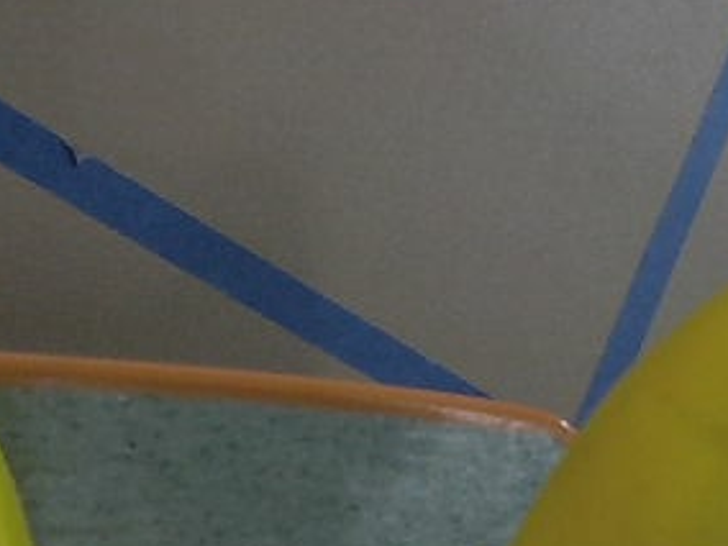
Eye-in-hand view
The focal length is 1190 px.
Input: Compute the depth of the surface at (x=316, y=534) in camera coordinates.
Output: approximately 7.6 in
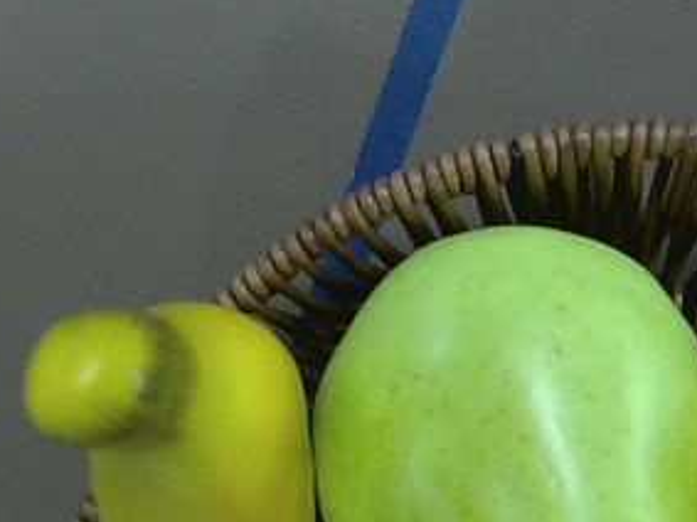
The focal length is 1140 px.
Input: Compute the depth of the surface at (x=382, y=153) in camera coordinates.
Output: approximately 9.9 in
